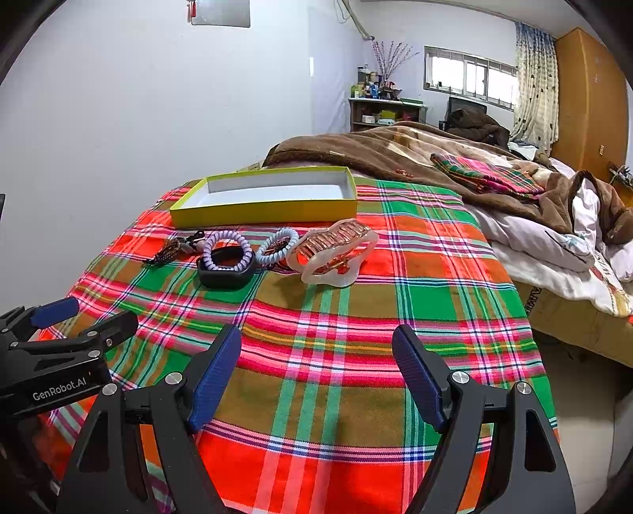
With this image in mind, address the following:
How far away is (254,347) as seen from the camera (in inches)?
6.79

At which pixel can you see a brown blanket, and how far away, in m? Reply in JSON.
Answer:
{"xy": [395, 154], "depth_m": 0.669}

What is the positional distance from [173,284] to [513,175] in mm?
1061

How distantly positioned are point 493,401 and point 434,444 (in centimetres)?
8.4

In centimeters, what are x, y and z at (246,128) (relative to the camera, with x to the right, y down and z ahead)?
(-38.0, -75.9, 115.7)

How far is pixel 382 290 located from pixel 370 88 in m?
2.481

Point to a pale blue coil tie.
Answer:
[276, 246]

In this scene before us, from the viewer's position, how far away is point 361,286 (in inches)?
8.94

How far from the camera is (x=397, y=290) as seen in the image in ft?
0.719

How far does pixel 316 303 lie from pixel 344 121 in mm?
2324

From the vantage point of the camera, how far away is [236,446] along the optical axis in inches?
4.50

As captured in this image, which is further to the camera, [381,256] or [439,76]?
[439,76]

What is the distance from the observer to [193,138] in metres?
0.917

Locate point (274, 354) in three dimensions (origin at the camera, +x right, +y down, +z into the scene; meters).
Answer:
(-0.030, 0.066, 0.169)

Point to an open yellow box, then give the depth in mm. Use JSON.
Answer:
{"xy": [265, 213], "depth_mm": 316}

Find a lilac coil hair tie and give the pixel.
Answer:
(229,251)

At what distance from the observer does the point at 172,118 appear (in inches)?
30.59

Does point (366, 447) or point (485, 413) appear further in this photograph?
point (366, 447)

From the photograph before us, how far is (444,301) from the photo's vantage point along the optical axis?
0.203m

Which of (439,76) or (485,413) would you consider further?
(439,76)

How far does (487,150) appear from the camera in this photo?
1.243 m
